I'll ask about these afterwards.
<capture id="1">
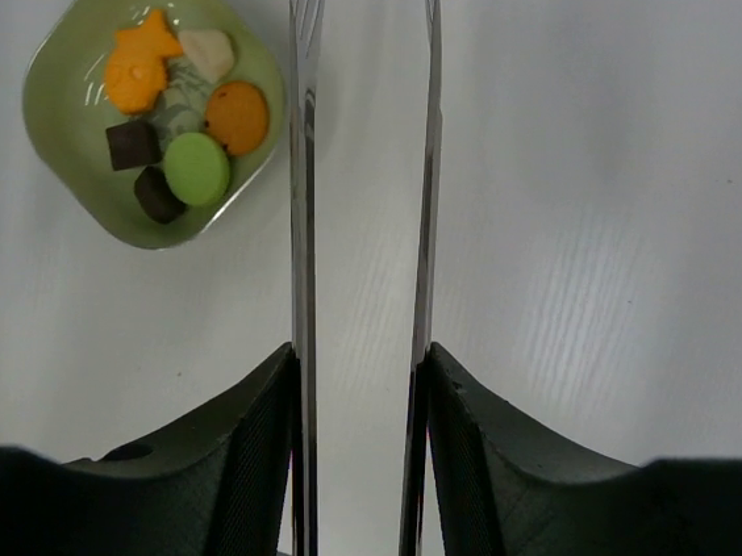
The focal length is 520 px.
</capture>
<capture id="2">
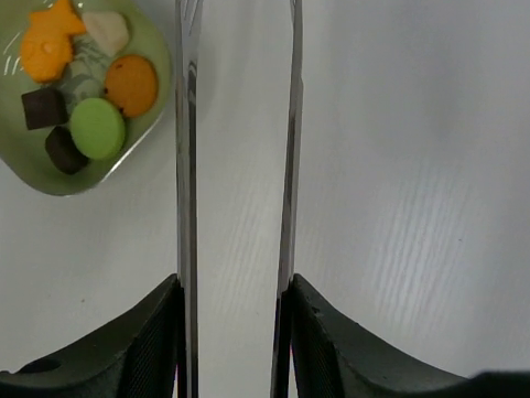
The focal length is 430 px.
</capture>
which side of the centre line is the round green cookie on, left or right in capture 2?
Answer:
left
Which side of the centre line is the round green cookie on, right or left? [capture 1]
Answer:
left
